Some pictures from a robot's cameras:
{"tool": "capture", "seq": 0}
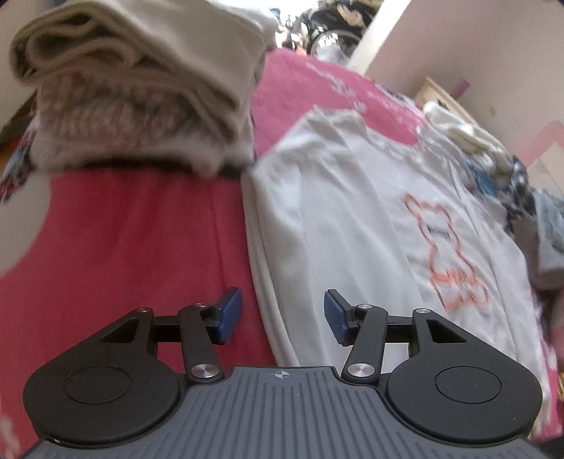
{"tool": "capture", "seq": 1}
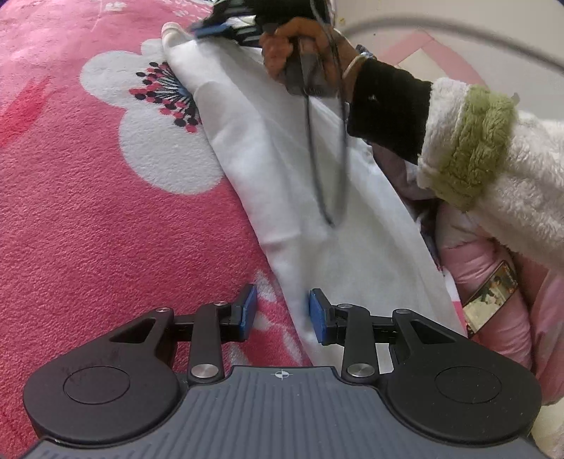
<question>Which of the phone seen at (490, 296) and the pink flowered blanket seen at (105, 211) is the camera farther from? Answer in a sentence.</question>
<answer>The phone is farther.</answer>
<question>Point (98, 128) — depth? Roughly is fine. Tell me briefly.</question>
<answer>14 cm or so.</answer>
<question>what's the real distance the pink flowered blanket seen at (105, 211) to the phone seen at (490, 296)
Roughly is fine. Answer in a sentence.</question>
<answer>My estimate is 57 cm.</answer>
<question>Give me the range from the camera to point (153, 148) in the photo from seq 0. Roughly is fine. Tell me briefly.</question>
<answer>Approximately 17 cm.</answer>
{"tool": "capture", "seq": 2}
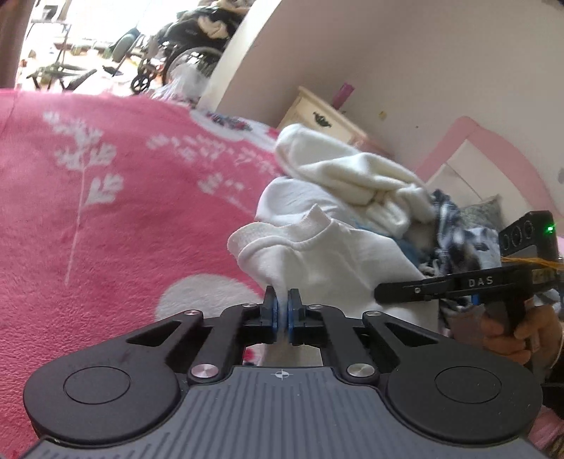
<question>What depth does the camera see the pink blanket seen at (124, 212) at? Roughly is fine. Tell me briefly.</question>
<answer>About 20 cm from the camera.</answer>
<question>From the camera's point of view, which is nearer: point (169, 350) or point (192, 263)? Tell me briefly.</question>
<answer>Looks like point (169, 350).</answer>
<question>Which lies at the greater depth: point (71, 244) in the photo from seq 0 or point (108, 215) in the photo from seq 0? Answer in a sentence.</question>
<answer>The farther one is point (108, 215) in the photo from seq 0.</answer>
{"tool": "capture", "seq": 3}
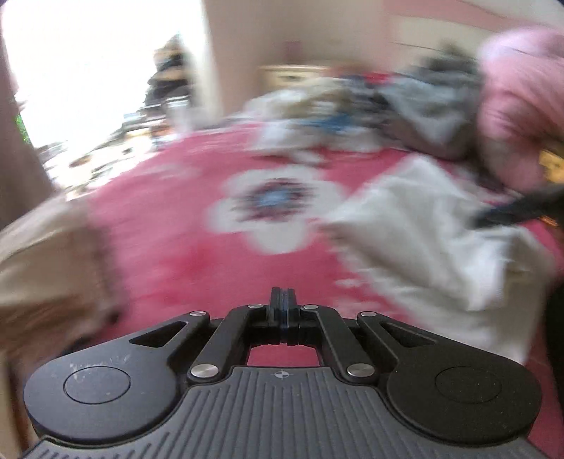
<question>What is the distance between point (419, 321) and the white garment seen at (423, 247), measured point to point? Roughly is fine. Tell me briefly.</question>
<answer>Straight line: 9 cm.</answer>
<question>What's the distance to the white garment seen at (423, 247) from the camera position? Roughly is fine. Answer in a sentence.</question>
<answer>Its depth is about 28 cm.</answer>
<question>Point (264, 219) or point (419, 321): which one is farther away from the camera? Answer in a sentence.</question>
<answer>It would be point (264, 219).</answer>
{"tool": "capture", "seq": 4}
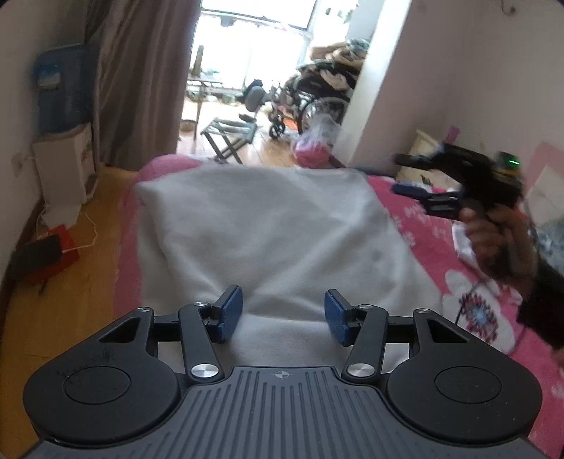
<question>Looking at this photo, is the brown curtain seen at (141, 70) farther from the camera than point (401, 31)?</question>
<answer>no</answer>
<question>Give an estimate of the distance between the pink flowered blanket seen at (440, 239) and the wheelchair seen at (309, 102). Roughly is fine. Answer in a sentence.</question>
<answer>It comes to 172 cm.</answer>
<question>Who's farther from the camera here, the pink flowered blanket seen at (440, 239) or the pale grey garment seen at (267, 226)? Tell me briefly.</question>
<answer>Looks like the pink flowered blanket.</answer>
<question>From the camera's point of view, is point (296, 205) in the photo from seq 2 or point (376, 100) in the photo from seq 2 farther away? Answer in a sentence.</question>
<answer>Point (376, 100) in the photo from seq 2 sits farther back.</answer>
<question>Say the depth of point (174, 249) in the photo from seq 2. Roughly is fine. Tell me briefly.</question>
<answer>21 cm or so.</answer>
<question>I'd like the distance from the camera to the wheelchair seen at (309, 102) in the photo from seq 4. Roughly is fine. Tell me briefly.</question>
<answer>194 cm from the camera.</answer>
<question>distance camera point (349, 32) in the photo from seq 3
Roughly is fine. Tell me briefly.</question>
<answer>About 136 cm.</answer>
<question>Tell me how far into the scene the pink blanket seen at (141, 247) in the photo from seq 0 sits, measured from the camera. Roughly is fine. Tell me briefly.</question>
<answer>Roughly 16 cm.</answer>
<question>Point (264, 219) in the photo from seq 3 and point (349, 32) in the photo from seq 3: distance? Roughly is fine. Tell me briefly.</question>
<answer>About 170 cm, straight-line.</answer>
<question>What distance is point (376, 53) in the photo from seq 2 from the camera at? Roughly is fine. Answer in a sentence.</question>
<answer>It's roughly 142 cm from the lens.</answer>
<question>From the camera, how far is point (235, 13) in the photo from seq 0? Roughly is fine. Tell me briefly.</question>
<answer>About 17 cm.</answer>
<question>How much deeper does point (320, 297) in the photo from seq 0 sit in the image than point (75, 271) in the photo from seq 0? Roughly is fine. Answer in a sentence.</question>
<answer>It's 6 cm farther away.</answer>
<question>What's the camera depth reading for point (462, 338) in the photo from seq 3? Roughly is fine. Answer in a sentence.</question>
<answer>Its depth is about 22 cm.</answer>
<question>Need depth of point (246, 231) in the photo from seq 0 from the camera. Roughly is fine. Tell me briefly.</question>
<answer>Roughly 20 cm from the viewpoint.</answer>
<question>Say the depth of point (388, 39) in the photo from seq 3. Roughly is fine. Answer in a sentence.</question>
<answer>Its depth is about 117 cm.</answer>
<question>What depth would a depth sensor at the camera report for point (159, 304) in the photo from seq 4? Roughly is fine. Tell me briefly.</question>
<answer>Maybe 15 cm.</answer>
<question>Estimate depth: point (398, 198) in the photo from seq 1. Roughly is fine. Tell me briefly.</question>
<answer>34 cm from the camera.</answer>
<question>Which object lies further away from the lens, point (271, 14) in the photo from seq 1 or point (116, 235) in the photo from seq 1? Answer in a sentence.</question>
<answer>That would be point (271, 14) in the photo from seq 1.</answer>
